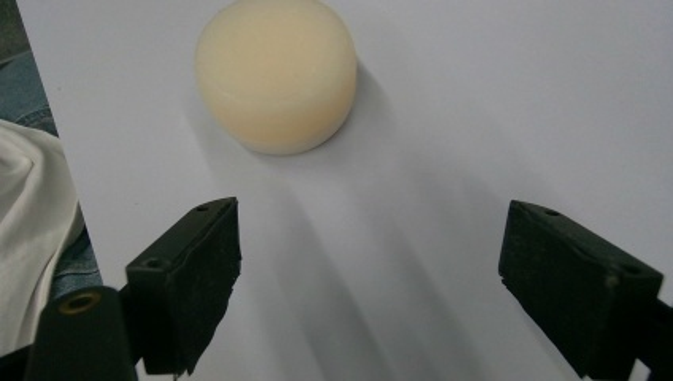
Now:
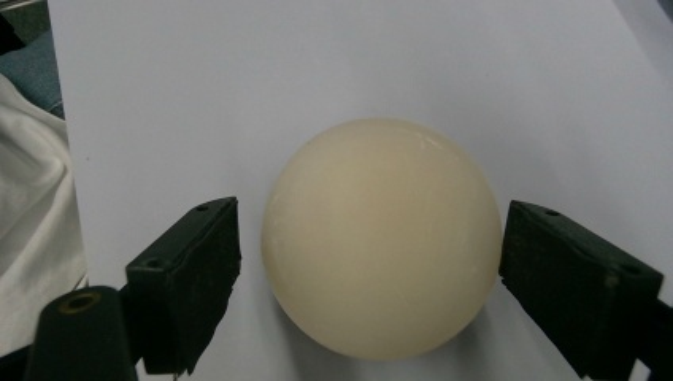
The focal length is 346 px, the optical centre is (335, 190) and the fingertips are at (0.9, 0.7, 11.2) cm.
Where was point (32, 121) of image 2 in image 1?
[1, 129]
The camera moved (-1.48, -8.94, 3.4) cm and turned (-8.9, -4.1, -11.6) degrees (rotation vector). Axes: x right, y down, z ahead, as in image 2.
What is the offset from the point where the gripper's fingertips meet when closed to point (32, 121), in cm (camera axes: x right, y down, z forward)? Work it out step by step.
In image 1: (1, 129)
Lens distortion: small
With the camera's turn undone = (1, 129) rotated by (8.9, 4.1, 11.6) degrees = (53, 13)
Disparity in y = 13 − 121 = -108 px
Pixels from centre = 13 − 190 = -177 px
Depth = (focal length × move down − pixels from centre × move ahead) / disparity = (346 × (-8.94) − (-177) × 3.4) / (-108) = (-3093.24 − (-601.8)) / (-108) = -2491.44 / (-108) = 23.1 cm
Right of the camera ≈ -20.5 cm
Down from the camera ≈ -4.6 cm
From the fingertips = (right, down, depth) − fingertips = (-20.5, -4.6, 23.1) − (0.9, 0.7, 11.2) = (-21.4, -5.3, 11.9) cm
Between the fingers? no
